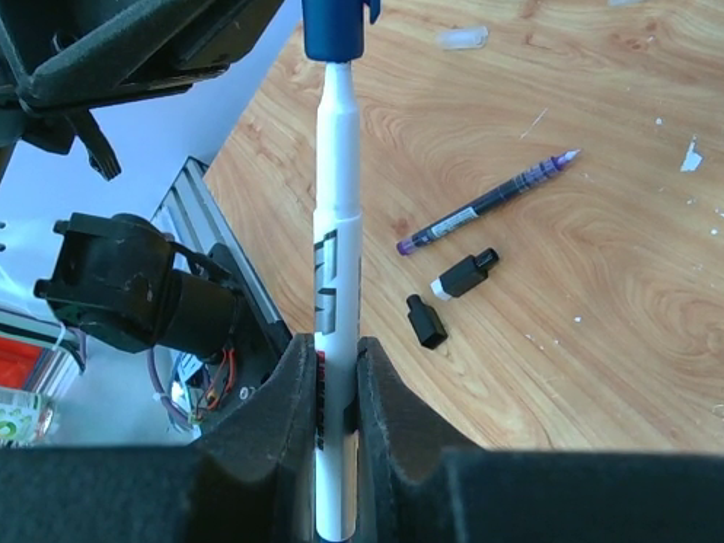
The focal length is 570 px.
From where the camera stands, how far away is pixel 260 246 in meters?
0.508

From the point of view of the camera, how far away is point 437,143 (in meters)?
0.382

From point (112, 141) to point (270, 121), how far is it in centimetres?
21.6

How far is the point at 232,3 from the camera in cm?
11.9

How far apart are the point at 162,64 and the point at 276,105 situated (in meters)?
0.467

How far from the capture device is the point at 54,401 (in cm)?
76.2

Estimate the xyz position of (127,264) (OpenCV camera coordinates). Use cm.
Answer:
(-16.2, -0.5, 38.4)

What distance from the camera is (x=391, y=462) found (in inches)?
2.80

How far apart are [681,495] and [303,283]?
1.348ft

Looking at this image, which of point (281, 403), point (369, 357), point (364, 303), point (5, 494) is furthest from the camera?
point (364, 303)

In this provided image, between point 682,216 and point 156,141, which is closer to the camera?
point 682,216

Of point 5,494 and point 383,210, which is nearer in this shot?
point 5,494

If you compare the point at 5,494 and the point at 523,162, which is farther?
the point at 523,162

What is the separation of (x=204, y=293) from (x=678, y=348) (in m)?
0.327

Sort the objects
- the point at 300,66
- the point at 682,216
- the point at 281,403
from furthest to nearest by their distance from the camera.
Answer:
the point at 300,66
the point at 682,216
the point at 281,403

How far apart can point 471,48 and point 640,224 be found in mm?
192

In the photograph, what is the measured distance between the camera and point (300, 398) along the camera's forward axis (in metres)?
0.100

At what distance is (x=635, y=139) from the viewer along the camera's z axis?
0.913 feet

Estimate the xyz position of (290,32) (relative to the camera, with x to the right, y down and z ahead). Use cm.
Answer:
(-8.3, -27.7, 65.4)

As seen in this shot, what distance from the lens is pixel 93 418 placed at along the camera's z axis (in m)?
0.647

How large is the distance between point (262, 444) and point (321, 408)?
51mm

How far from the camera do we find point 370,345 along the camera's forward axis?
13.6cm

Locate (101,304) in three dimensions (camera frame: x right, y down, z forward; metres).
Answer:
(-0.172, 0.022, 0.367)
